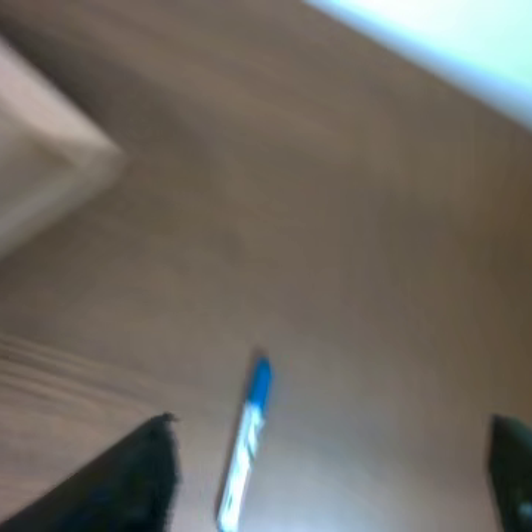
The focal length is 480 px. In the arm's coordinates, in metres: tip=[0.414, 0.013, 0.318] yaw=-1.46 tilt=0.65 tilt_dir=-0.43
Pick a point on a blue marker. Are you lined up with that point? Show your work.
Blue marker: pixel (253, 414)
Where the gripper would land if lowered vertically: (194, 348)
Error right in the picture ≈ 0.048 m
Error up in the picture ≈ -0.055 m
Picture right, in the arm's axes = (cos(yaw), sin(yaw)) = (cos(-1.46), sin(-1.46)) = (0.111, -0.994)
Picture up, in the arm's axes = (-sin(yaw), cos(yaw)) = (0.994, 0.111)
Move = error right · picture right + error up · picture up = 0.048 · (0.111, -0.994) + (-0.055) · (0.994, 0.111) = (-0.049, -0.054) m
Target = tip + move = (0.414, 0.013) + (-0.049, -0.054) = (0.365, -0.041) m
Length of the move = √((-0.049)² + (-0.054)²) = 0.073 m
Lined up (within 0.02 m)? 0.073 ≥ 0.02, so no
